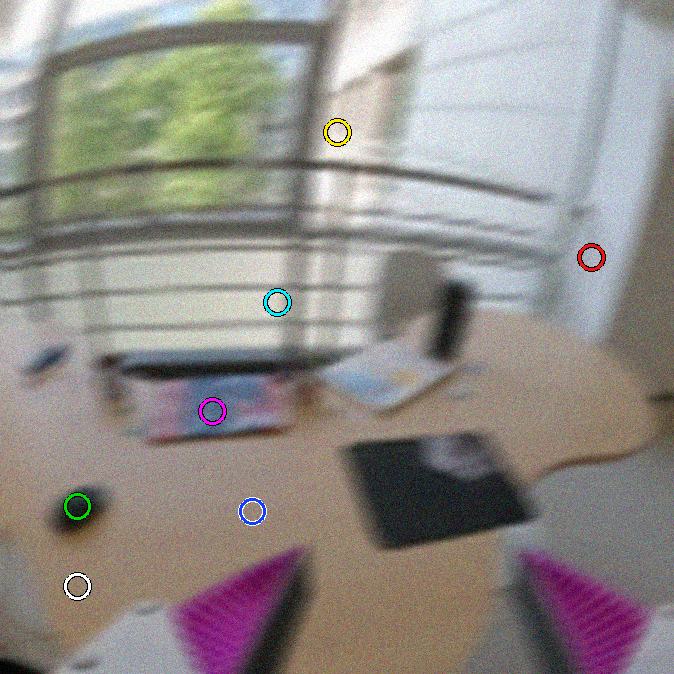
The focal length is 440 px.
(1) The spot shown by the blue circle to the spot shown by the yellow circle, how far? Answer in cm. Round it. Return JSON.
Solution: {"estimate_cm": 195}
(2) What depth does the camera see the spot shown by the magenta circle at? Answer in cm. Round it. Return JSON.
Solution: {"estimate_cm": 87}
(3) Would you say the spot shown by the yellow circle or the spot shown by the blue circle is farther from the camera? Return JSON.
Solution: {"estimate": "spot shown by the yellow circle"}
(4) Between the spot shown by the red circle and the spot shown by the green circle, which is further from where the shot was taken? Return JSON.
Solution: {"estimate": "spot shown by the red circle"}
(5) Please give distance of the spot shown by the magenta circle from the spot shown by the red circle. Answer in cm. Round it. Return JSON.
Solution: {"estimate_cm": 220}
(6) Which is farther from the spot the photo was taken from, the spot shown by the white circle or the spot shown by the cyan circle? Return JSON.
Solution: {"estimate": "spot shown by the cyan circle"}
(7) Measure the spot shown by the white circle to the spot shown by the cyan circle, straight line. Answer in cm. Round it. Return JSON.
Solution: {"estimate_cm": 192}
